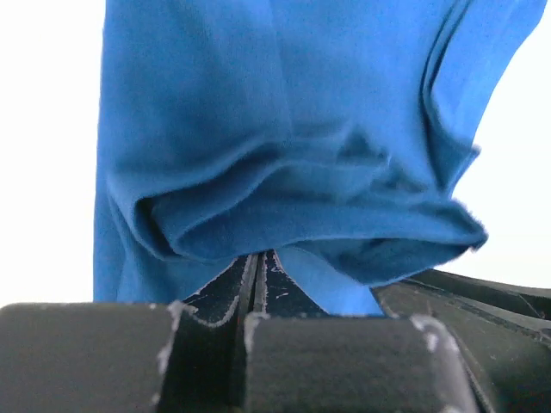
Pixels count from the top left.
- Estimate the camera's range to the surface at 305,269. I need it in cm. Return JSON.
- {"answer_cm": 17.6}
- So how far is the surface at 399,226 from the surface at 305,269? I need it in cm. Return JSON.
- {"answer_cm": 5.5}
- Tell me the distance from the viewpoint to the surface at 399,226. I need it in cm. Return JSON.
- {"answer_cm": 17.9}
